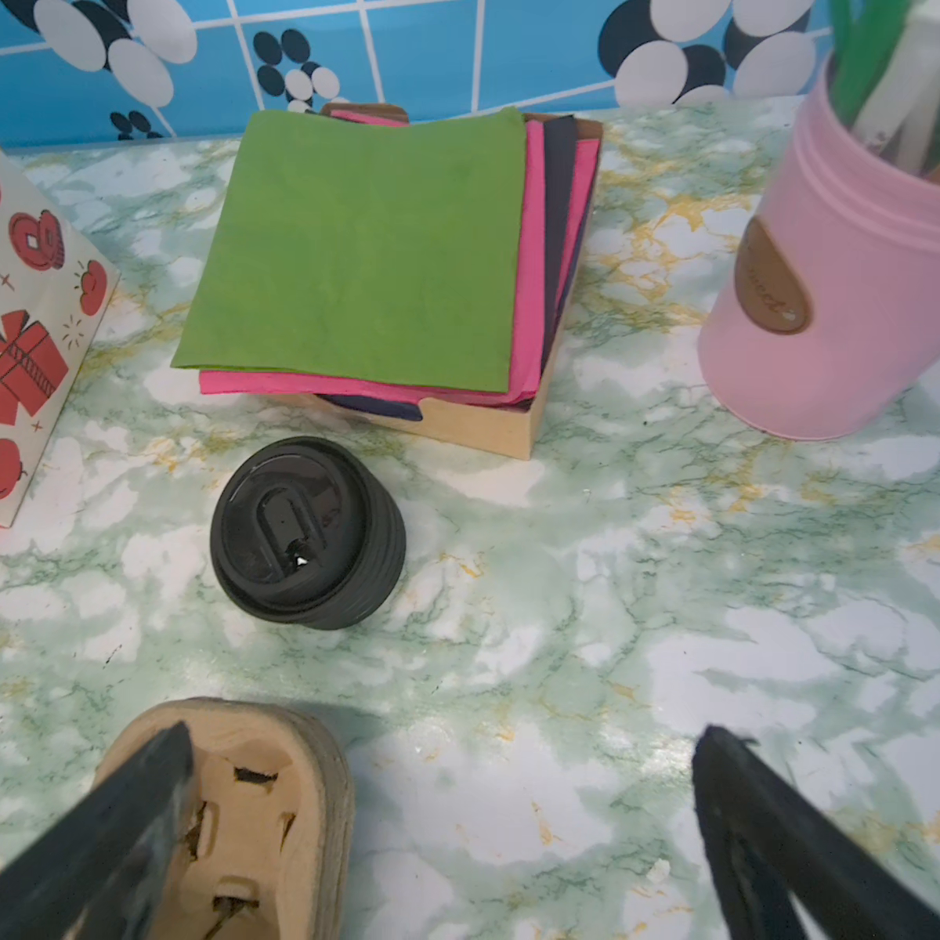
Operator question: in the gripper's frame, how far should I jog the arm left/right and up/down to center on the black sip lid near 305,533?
6.1 cm left and 5.6 cm down.
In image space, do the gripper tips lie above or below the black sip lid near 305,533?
Below.
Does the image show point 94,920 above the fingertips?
No.
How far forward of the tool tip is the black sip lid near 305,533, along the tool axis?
About 14.7 cm.
